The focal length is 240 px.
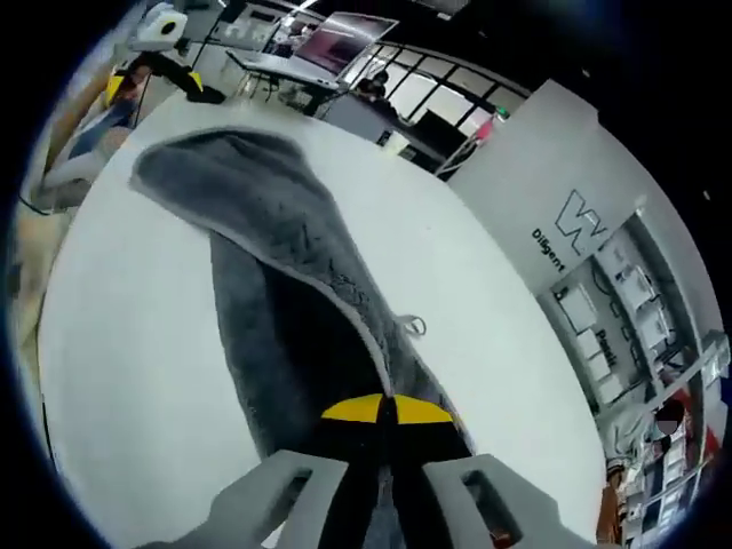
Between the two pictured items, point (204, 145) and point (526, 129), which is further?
point (526, 129)

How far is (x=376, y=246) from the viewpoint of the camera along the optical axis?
336mm

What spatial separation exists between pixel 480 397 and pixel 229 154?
461 mm

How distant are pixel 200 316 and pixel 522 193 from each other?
2829mm

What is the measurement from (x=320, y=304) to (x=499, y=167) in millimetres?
2813

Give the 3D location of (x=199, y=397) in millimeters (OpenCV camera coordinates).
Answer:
(-113, 71, 110)

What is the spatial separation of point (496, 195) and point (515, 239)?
21.18 inches

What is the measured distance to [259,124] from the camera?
37.8 cm

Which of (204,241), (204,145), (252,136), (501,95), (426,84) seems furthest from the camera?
(426,84)

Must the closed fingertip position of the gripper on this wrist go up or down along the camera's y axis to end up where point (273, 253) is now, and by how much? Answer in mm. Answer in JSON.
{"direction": "up", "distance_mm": 85}

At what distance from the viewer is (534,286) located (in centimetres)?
220.5

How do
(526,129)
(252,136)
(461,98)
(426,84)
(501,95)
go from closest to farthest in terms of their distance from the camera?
(252,136), (526,129), (501,95), (461,98), (426,84)

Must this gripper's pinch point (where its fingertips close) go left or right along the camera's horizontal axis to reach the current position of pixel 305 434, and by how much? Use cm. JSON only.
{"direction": "left", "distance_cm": 6.0}

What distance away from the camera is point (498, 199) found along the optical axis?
235.3cm

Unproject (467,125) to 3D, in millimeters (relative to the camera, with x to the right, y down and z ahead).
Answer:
(1401, -2536, 3050)

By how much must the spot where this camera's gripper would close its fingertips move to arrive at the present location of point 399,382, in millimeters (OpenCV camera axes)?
(8, 32, 78)

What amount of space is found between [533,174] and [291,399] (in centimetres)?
286.7

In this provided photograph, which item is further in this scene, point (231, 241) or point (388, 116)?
point (388, 116)

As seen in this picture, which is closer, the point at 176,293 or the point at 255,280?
the point at 176,293

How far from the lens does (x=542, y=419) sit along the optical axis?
33.5 cm

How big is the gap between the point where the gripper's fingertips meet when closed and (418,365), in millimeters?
111

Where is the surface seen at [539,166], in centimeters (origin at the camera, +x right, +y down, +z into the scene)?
(173.5, -128.5, 196.8)

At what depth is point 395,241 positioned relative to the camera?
378mm

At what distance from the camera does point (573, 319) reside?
1628 mm

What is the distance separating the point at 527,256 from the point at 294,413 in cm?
271.5

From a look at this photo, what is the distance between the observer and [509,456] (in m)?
0.228

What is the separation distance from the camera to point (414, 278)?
1.127 ft
